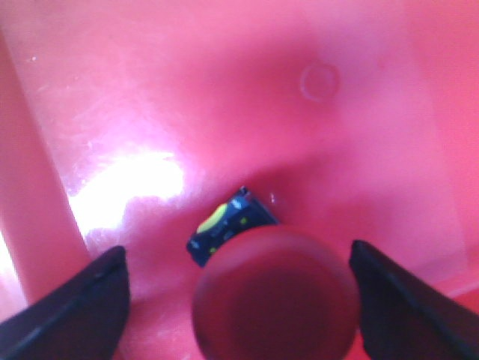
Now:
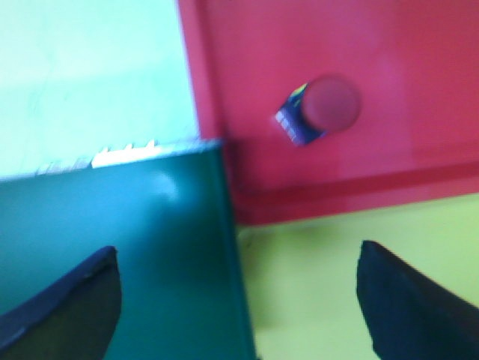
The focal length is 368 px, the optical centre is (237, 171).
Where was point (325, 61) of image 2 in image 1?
[274, 118]
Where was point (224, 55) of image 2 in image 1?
[63, 153]
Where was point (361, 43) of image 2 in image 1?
[339, 68]
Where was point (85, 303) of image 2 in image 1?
on the gripper
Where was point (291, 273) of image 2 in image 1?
out of view
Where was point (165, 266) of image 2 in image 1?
out of view
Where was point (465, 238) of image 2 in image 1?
out of view
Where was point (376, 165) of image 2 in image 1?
hidden
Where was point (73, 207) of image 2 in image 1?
out of view
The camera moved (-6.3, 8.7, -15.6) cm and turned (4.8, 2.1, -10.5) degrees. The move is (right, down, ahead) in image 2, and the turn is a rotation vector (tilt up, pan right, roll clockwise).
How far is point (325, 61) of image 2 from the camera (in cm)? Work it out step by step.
In image 1: (274, 118)
Lens distortion: small
Without the rotation = (274, 118) rotated by (-4.8, -2.1, 10.5) degrees = (266, 155)
Shift in y = 155 - 61 = 94 px
Pixels from centre = 155 - 171 = -16 px
Depth = (focal length * move down - pixels from centre * move ahead) / shift = (368 * 8.7 - (-16) * (-15.6)) / 94 = (3201.6 - 249.6) / 94 = 2952 / 94 = 31.4 cm
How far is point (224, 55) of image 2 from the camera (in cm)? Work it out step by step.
In image 1: (63, 153)
Lens distortion: small
Without the rotation = (63, 153) rotated by (-4.8, -2.1, 10.5) degrees = (51, 151)
Shift in x = 51 - 224 = -173 px
Pixels from centre = 51 - 237 = -186 px
Depth = (focal length * move right - pixels from centre * move ahead) / shift = (368 * (-6.3) - (-186) * (-15.6)) / (-173) = (-2318.4 - 2901.6) / (-173) = -5220 / (-173) = 30.2 cm
